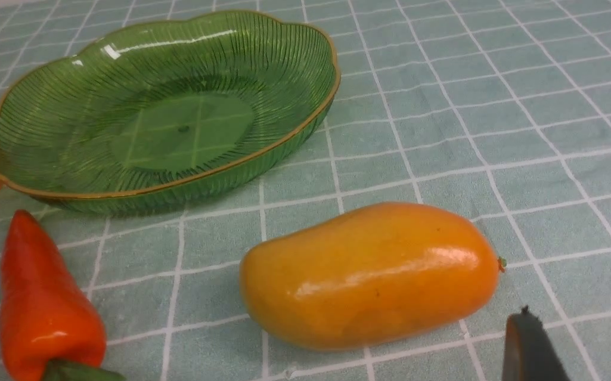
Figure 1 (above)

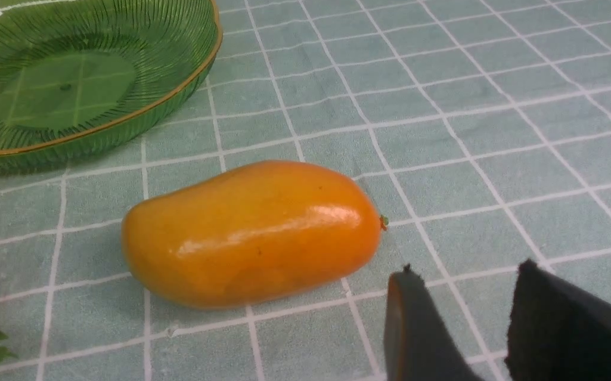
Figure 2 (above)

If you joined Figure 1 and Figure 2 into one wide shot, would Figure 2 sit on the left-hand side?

no

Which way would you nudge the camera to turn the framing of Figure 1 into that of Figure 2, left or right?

right

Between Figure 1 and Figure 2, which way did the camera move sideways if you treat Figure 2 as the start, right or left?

left

